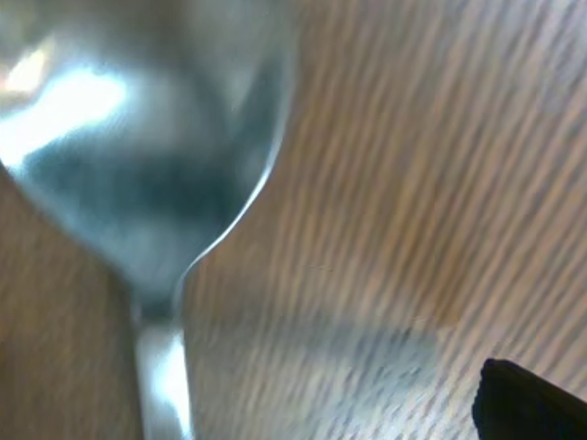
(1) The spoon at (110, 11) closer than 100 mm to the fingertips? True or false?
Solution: True
